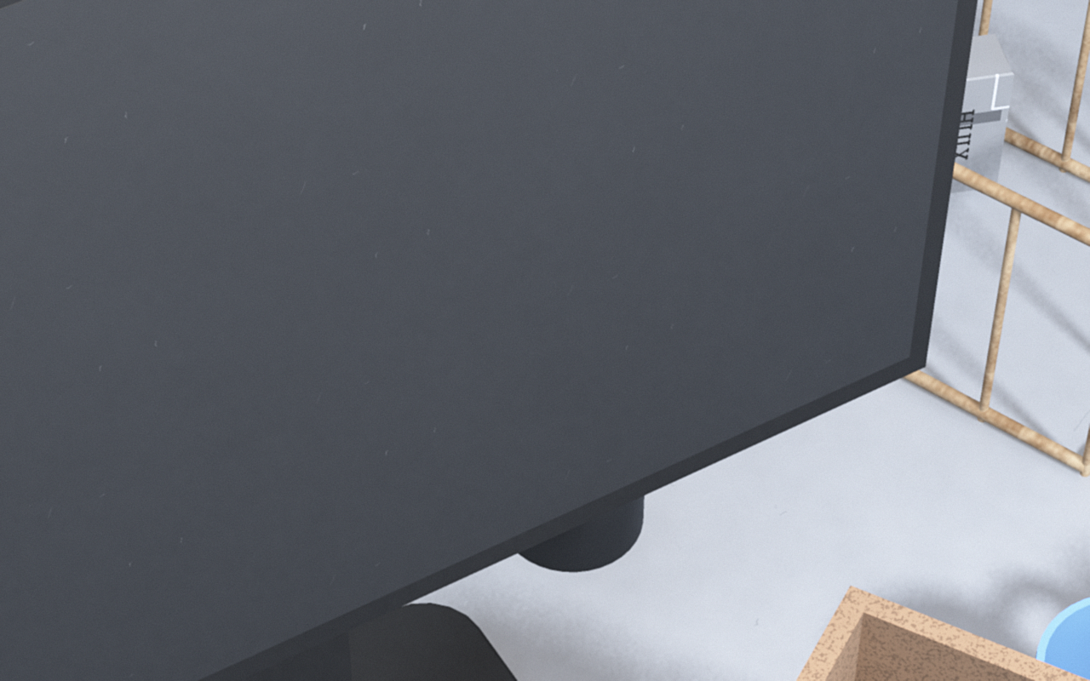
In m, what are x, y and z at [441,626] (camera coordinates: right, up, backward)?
(-0.041, -0.114, -1.219)

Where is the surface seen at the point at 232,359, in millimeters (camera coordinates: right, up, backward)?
(-95, -6, -933)

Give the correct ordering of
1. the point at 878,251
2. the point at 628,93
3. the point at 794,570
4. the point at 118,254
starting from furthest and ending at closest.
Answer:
the point at 794,570
the point at 878,251
the point at 628,93
the point at 118,254

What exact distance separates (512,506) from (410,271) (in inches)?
5.54

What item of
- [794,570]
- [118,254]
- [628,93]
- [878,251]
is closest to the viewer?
[118,254]

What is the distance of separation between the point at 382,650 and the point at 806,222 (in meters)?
0.279

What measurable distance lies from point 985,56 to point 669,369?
14.43 inches

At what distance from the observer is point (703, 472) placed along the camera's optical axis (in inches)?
50.79

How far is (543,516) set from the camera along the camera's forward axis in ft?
3.532

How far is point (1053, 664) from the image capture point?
3.751 ft

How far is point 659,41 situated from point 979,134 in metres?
0.466

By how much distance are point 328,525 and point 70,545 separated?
0.099 metres

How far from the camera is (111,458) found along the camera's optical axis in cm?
93.4

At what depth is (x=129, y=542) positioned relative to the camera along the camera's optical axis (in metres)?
0.965

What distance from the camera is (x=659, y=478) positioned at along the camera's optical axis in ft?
3.611

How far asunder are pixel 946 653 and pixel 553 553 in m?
0.264

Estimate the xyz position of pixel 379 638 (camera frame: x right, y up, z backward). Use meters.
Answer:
(-0.066, -0.118, -1.215)

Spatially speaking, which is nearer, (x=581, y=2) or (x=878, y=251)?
(x=581, y=2)

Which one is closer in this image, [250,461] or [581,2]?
[581,2]

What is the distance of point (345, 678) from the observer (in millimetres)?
1096

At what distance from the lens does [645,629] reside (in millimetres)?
1233

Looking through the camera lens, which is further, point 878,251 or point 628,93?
point 878,251

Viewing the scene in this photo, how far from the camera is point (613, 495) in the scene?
1.092m
